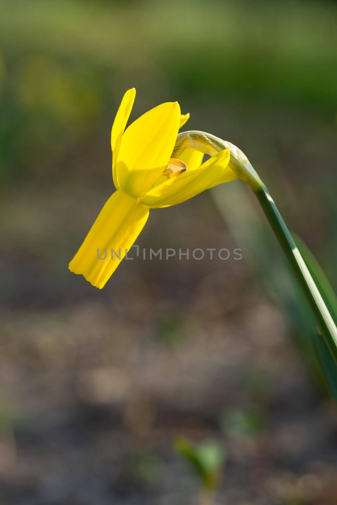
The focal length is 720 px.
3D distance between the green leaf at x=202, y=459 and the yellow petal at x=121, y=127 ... 123 mm.
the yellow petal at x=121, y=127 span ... 26 mm.
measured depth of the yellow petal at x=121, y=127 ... 186 mm.
